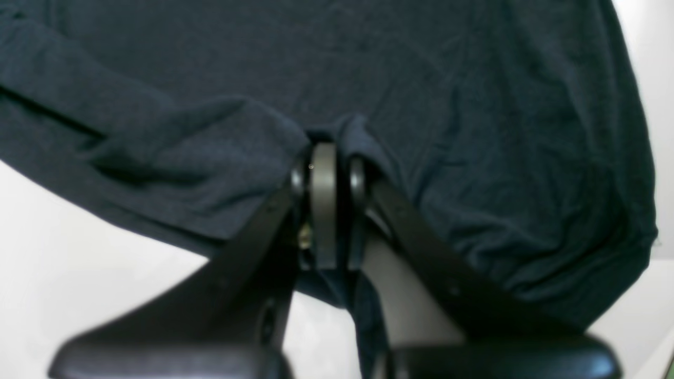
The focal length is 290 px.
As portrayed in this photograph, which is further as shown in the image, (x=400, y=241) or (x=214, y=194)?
(x=214, y=194)

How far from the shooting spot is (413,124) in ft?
0.611

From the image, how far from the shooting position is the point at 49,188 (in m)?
0.167

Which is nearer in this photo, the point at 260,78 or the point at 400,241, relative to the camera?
the point at 400,241

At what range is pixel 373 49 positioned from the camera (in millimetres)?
194

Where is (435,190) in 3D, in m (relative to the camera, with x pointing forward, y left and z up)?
(0.180, -0.061, 0.000)

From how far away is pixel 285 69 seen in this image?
19.3cm

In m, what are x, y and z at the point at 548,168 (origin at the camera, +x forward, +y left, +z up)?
(0.186, -0.136, 0.014)

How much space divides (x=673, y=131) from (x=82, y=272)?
1.361ft

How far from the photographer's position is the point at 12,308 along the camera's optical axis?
16.3 centimetres

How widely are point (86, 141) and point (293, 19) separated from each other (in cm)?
14.9

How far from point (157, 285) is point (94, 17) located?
17.5 cm

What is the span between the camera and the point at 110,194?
16.9cm

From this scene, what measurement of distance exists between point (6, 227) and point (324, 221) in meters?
0.202

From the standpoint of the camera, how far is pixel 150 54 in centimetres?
18.8

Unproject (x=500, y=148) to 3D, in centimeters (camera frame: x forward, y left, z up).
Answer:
(18.6, -10.5, 2.7)

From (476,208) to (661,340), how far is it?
173 millimetres

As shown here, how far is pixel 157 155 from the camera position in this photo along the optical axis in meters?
0.171

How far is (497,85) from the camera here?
0.192 meters

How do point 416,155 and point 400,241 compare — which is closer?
point 400,241

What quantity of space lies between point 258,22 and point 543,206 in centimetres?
21.8
